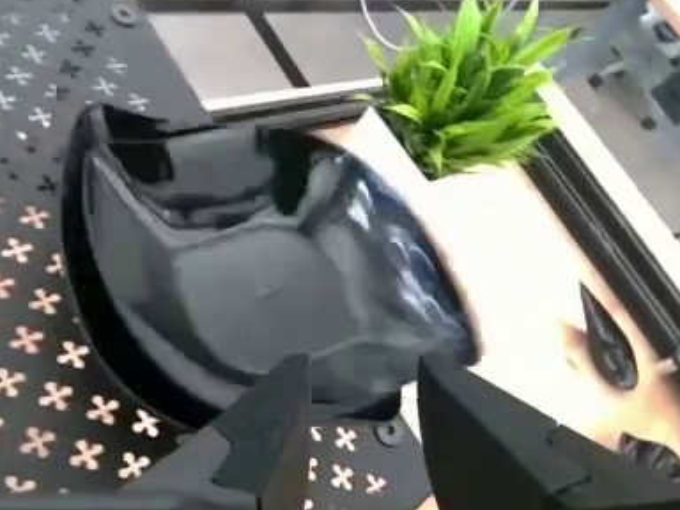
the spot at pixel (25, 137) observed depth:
16.3 cm
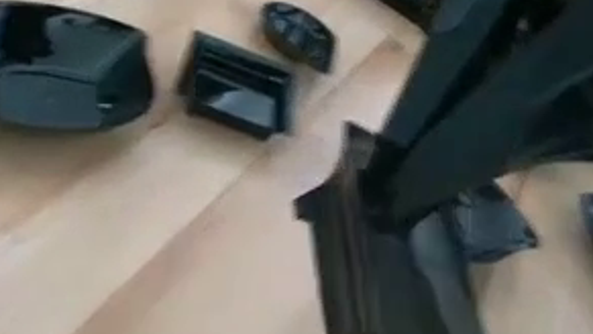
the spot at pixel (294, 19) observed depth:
44.1 cm
